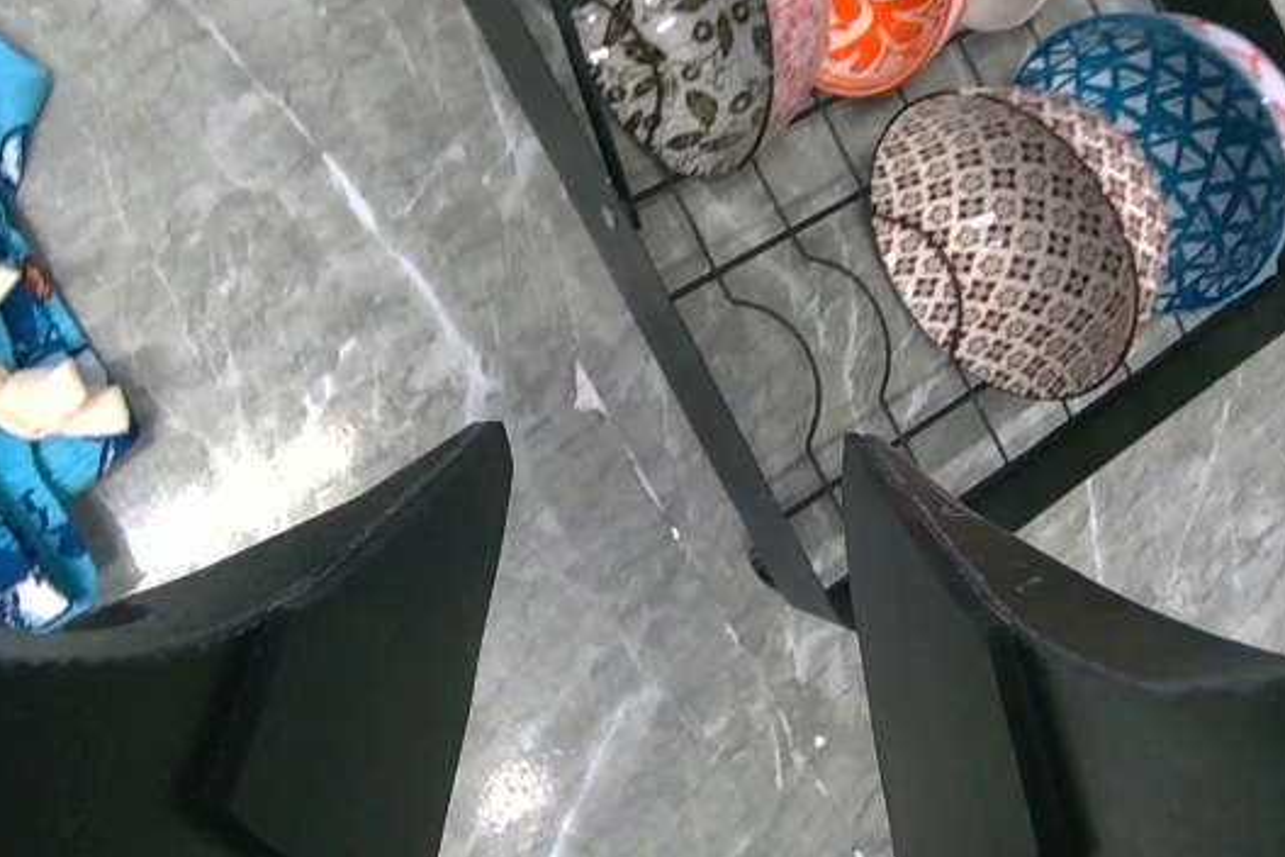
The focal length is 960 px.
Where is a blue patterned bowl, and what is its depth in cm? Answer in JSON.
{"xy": [1149, 74], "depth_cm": 33.0}
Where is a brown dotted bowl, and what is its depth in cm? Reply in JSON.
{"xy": [1020, 227], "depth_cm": 37.6}
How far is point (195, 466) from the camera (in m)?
0.314
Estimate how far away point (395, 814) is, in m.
0.100
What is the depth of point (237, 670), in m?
0.068
